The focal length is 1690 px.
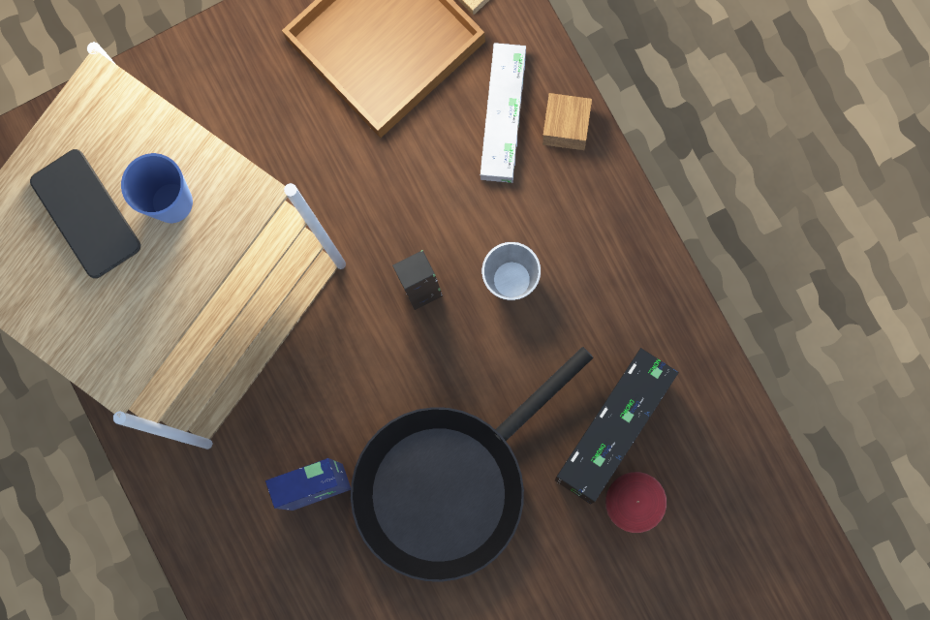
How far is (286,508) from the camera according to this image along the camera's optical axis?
2.281 m

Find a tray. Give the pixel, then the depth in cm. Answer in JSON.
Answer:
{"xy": [384, 50], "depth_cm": 246.0}

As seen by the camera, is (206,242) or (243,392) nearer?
(206,242)

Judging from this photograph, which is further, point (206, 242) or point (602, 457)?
point (602, 457)

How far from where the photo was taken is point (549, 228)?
2.419m

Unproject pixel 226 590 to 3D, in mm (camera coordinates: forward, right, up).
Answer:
(2367, -335, -393)

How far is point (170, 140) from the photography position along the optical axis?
1.920m

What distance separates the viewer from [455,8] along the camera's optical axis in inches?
95.25

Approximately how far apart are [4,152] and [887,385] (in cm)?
164.2

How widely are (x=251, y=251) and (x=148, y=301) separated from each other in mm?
209

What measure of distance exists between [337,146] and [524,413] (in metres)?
0.478

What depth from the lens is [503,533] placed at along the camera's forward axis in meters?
2.337

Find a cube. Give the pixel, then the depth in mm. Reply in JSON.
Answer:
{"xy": [567, 121], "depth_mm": 2376}

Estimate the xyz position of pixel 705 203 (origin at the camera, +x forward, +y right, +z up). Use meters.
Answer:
(3.186, 0.454, 0.200)

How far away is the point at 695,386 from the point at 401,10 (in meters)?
0.692

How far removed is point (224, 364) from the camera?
222.7cm

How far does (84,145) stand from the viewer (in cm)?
192.3

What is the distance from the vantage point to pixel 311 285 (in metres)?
2.410

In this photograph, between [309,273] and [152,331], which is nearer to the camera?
[152,331]
